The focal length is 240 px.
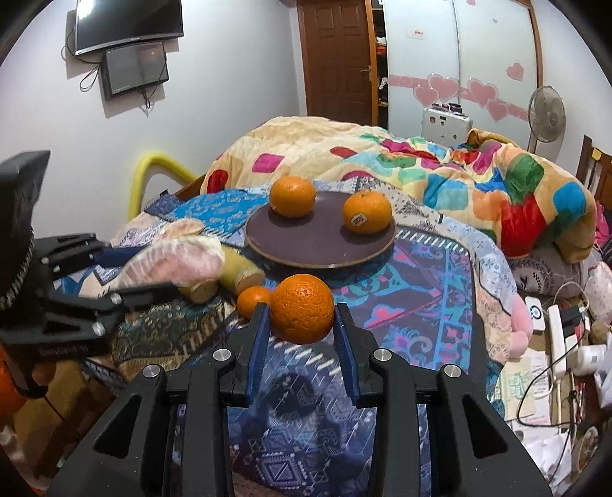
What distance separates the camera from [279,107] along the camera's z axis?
2.166m

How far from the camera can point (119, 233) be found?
1.781 feet

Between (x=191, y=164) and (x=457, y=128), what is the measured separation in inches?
72.88

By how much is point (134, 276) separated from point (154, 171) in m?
1.347

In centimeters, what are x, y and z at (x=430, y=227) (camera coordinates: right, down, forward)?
(18.3, -3.7, 29.2)

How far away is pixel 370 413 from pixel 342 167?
0.509 m

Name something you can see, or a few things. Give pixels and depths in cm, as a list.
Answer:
- orange (303, 309): 10.8 cm
- bed (421, 306): 20.4 cm
- round tray (318, 245): 28.9 cm

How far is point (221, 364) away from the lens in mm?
69

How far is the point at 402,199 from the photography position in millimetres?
440

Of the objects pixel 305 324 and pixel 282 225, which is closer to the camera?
pixel 305 324

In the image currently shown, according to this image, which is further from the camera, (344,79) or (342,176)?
(344,79)

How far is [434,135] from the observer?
1.323m

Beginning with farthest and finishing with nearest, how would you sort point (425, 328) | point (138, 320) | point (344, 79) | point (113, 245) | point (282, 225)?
point (344, 79) > point (113, 245) > point (282, 225) > point (138, 320) > point (425, 328)

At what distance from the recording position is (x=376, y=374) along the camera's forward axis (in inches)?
2.68

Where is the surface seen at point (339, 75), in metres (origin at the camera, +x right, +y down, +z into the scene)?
(0.455, -1.977, 2.054)

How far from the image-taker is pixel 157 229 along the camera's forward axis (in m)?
0.375

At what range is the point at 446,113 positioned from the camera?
1.187 m

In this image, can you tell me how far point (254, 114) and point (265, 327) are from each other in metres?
2.225
